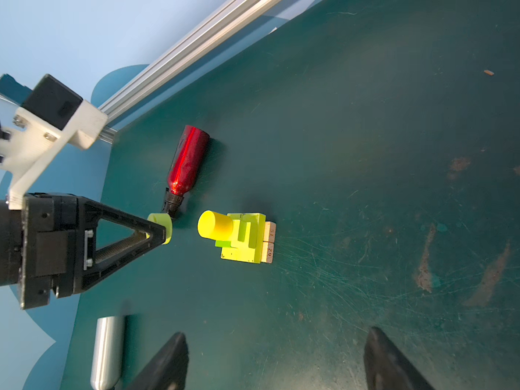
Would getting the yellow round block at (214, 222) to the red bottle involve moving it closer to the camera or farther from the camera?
farther
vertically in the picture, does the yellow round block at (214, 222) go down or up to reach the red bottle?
up
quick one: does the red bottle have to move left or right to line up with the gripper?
right
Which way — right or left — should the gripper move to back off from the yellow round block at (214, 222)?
right
